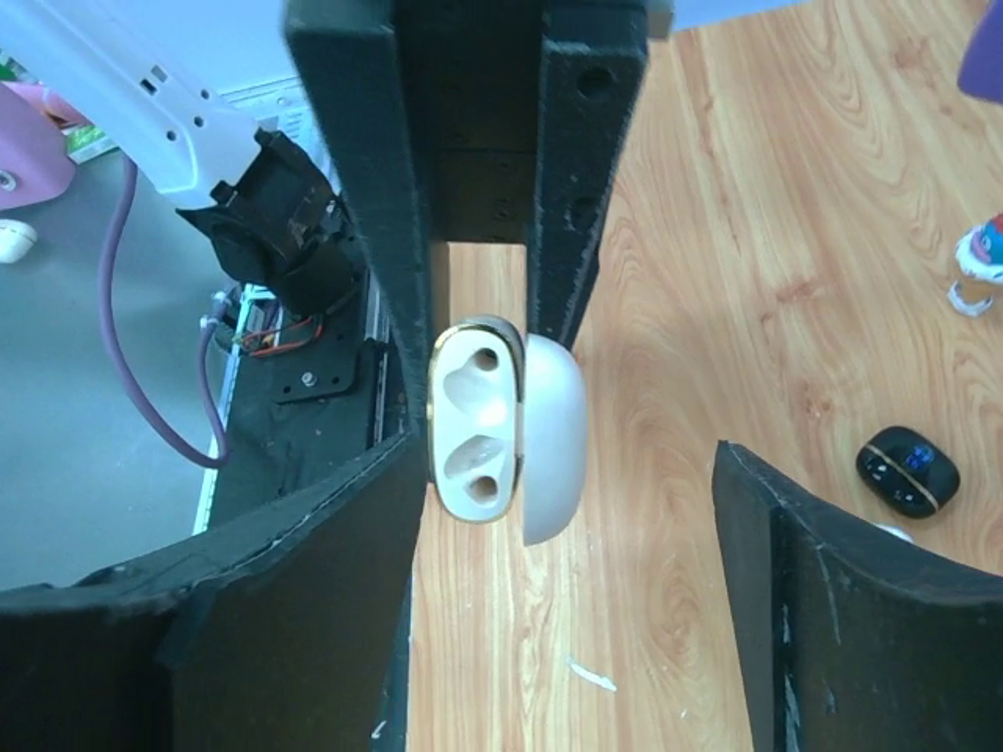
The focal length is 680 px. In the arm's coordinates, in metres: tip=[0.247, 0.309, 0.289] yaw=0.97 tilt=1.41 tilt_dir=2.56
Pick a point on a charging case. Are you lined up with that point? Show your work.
Charging case: pixel (505, 408)
Spot straight below the gripper: (664, 646)
Offset right in the picture: about -0.017 m
Offset up in the picture: about 0.016 m
Picture right, in the arm's axes = (cos(yaw), sin(yaw)) = (cos(0.97), sin(0.97)) = (0.565, 0.825)
Picture up, in the arm's axes = (-sin(yaw), cos(yaw)) = (-0.825, 0.565)
Move = offset right * picture right + offset up * picture up = -0.017 * (0.565, 0.825) + 0.016 * (-0.825, 0.565) = (-0.023, -0.005) m
Target = tip + move = (0.247, 0.309) + (-0.023, -0.005) = (0.224, 0.304) m
Length of the move = sqrt((-0.023)^2 + (-0.005)^2) = 0.024 m
Lined up (within 0.02 m)? 0.024 >= 0.02, so no
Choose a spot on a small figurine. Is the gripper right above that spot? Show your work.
Small figurine: pixel (989, 249)
Spot straight below the gripper: (664, 646)
Offset right in the picture: about 0.210 m
Offset up in the picture: about 0.206 m
Picture right, in the arm's axes = (cos(yaw), sin(yaw)) = (cos(0.97), sin(0.97)) = (0.565, 0.825)
Picture up, in the arm's axes = (-sin(yaw), cos(yaw)) = (-0.825, 0.565)
Move = offset right * picture right + offset up * picture up = 0.210 * (0.565, 0.825) + 0.206 * (-0.825, 0.565) = (-0.051, 0.290) m
Target = tip + move = (0.247, 0.309) + (-0.051, 0.290) = (0.196, 0.599) m
Length of the move = sqrt((-0.051)^2 + 0.290^2) = 0.294 m
Lined up (within 0.02 m)? 0.294 >= 0.02, so no
